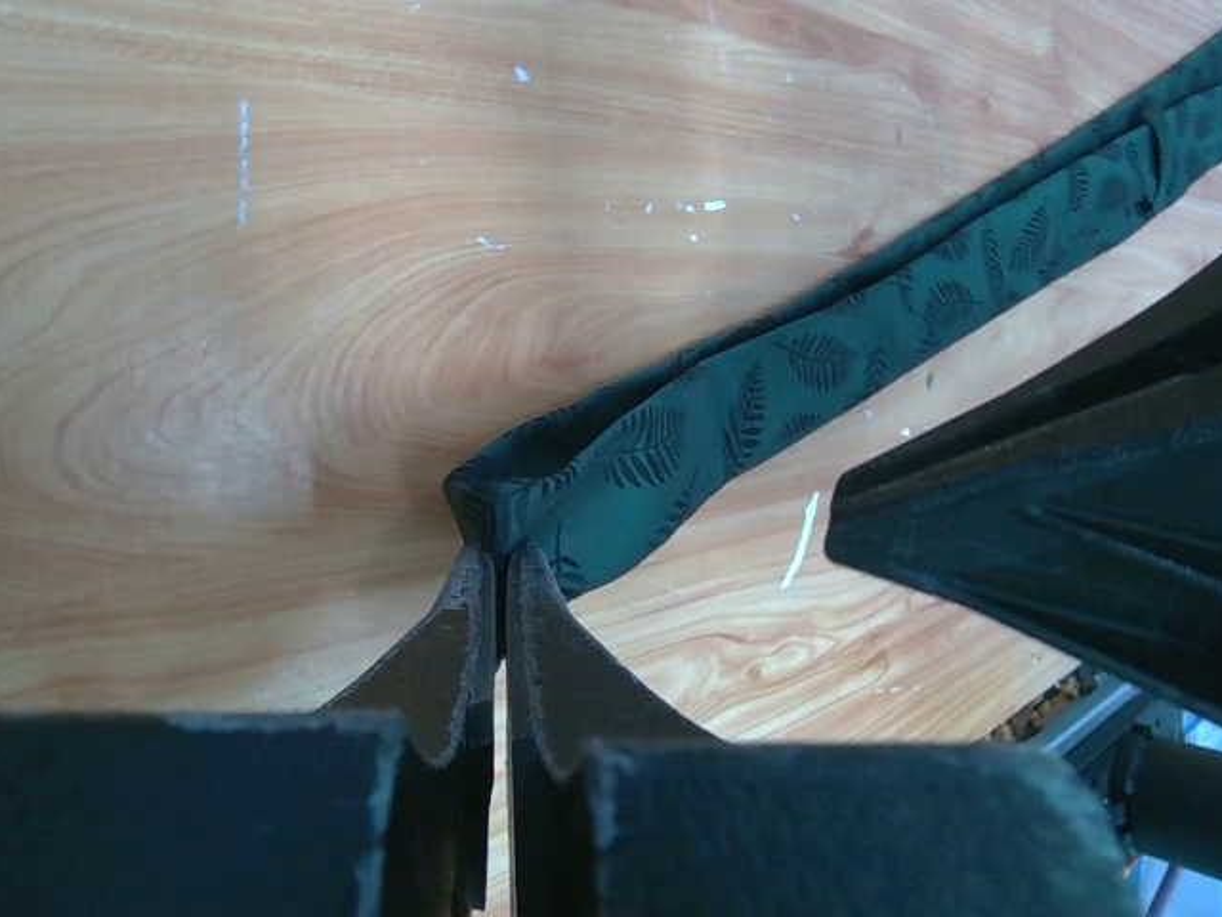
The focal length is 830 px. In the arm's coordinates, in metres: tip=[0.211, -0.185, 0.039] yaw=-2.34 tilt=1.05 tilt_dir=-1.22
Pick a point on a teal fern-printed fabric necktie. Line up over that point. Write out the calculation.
Teal fern-printed fabric necktie: pixel (589, 482)
Spot straight below the gripper: (412, 548)
Offset right in the picture: about 0.038 m
Offset up in the picture: about 0.014 m
Picture right, in the arm's axes = (cos(yaw), sin(yaw)) = (cos(-2.34), sin(-2.34)) = (-0.696, -0.718)
Picture up, in the arm's axes = (-sin(yaw), cos(yaw)) = (0.718, -0.696)
Move = offset right * picture right + offset up * picture up = 0.038 * (-0.696, -0.718) + 0.014 * (0.718, -0.696) = (-0.016, -0.037) m
New position = tip + move = (0.211, -0.185) + (-0.016, -0.037) = (0.195, -0.222) m
Distance to move = sqrt((-0.016)^2 + (-0.037)^2) = 0.040 m
Lined up to begin with (within 0.02 m)? 0.040 >= 0.02, so no
